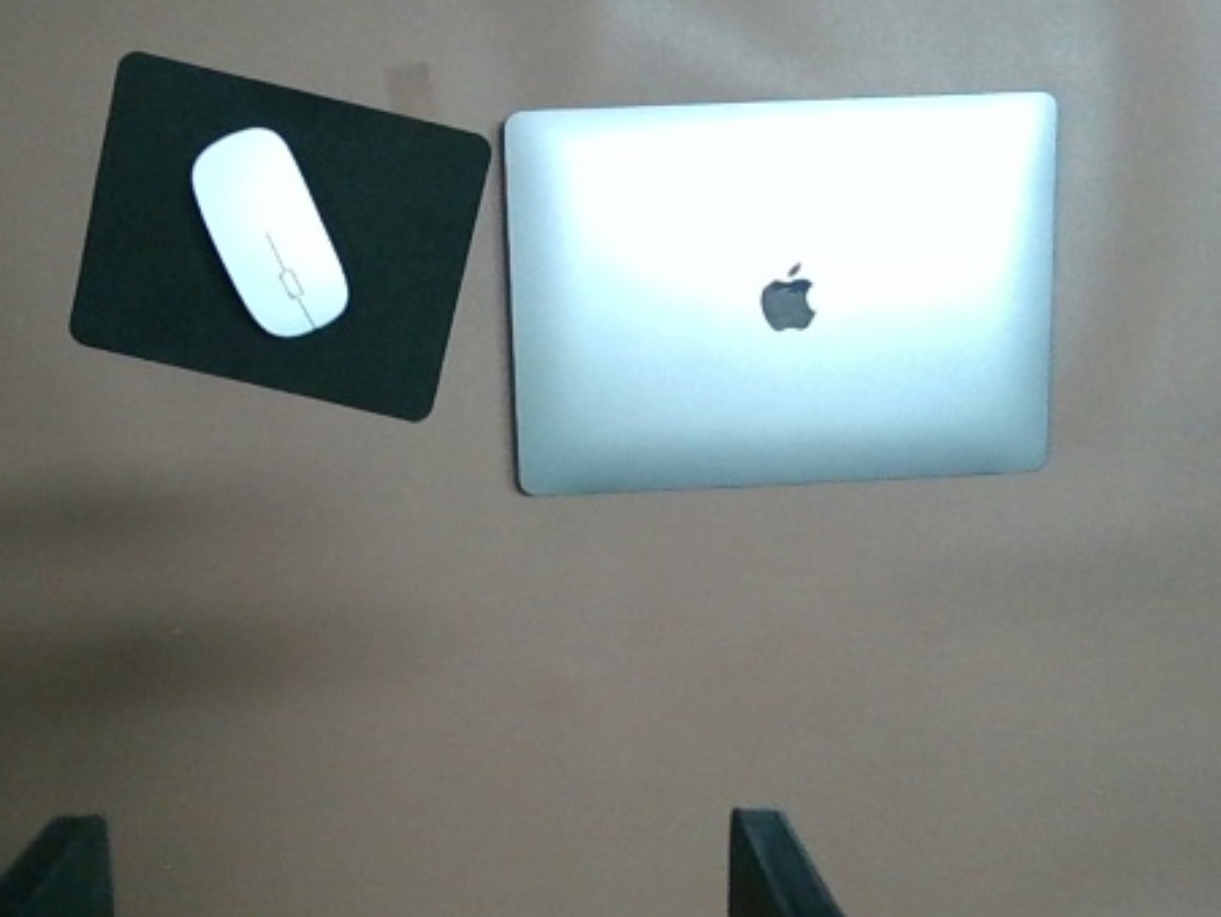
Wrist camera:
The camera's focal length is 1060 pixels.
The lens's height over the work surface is 0.59 m.
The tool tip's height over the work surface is 0.44 m.
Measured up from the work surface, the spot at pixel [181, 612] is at 0.00 m.
